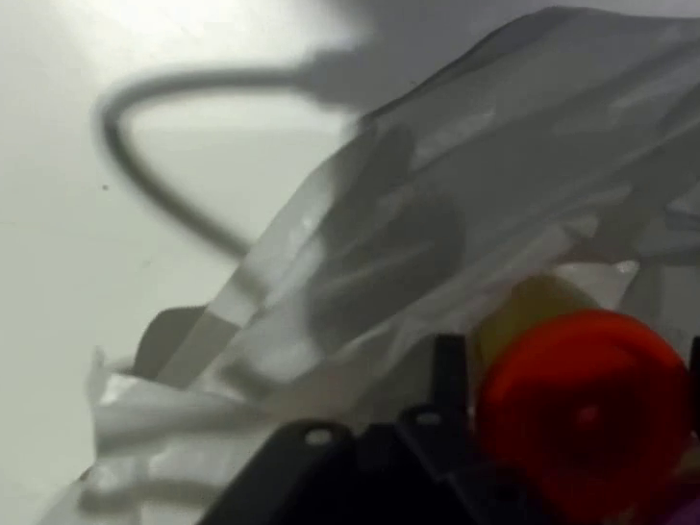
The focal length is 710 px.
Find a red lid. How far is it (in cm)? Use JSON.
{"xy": [585, 413], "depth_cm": 16.3}
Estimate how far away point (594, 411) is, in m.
0.16
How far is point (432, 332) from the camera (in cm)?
15.5
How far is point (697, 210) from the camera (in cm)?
14.9
